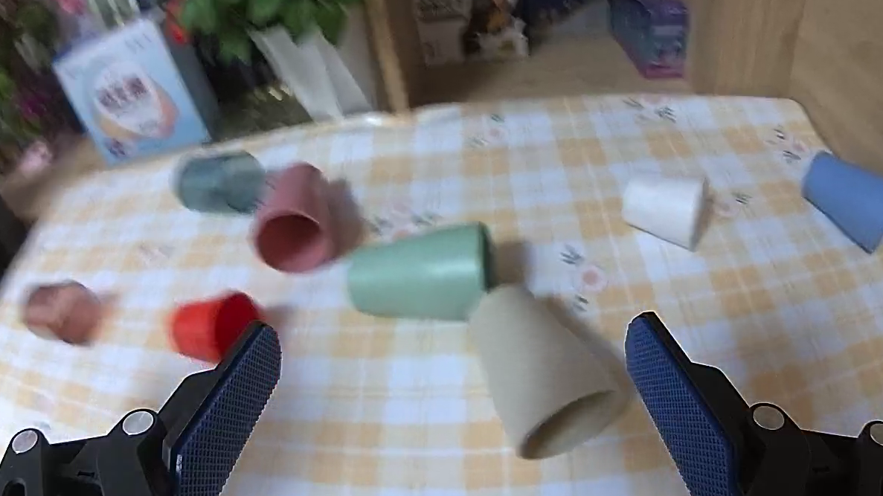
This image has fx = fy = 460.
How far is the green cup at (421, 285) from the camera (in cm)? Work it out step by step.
True size ≈ 6.3 cm
Edges: (416, 235), (425, 319)
Size in pixels = √((425 - 416)² + (319 - 235)²) = 84 px
Distance = focal length × true size / size in pixels = 460 × 6.3 / 84 = 34.5 cm
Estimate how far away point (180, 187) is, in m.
0.48
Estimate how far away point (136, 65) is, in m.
0.60
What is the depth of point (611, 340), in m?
0.32
